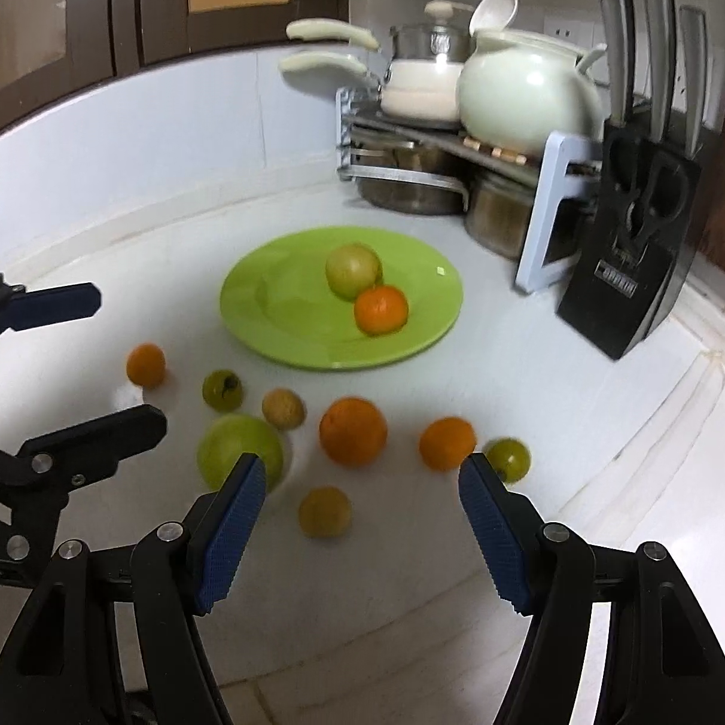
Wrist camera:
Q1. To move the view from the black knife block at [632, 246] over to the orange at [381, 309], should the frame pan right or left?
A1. left

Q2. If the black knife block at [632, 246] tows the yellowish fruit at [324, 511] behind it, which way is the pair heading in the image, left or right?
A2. right

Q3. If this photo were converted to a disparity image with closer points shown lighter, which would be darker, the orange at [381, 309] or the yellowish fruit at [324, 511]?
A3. the orange

